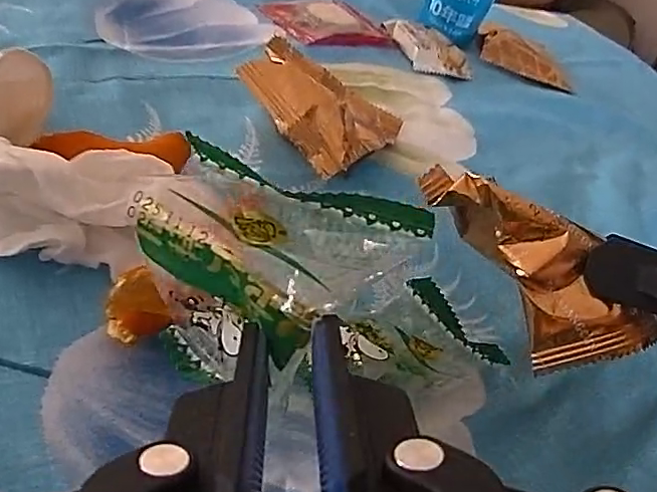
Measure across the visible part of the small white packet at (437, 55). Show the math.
Real size ~ 6.5 cm
Opposite edges: (388, 35), (472, 70)
Size in pixels = sqrt((472 - 388)**2 + (70 - 35)**2) = 91 px
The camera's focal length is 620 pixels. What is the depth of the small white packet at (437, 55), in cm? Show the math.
Depth = focal length * real size / size in pixels = 620 * 6.5 / 91 = 44.3 cm
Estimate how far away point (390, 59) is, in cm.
41.2
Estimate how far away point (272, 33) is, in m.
0.393
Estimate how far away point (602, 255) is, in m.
0.173
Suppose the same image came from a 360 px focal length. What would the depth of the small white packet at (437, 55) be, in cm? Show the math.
Depth = focal length * real size / size in pixels = 360 * 6.5 / 91 = 25.7 cm
